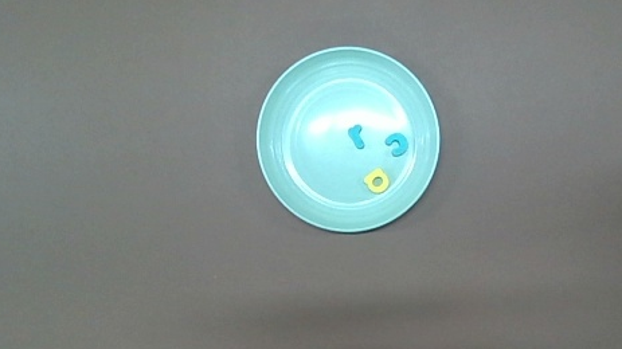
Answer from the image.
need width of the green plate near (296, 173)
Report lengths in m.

0.197

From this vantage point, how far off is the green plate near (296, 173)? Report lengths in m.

0.581

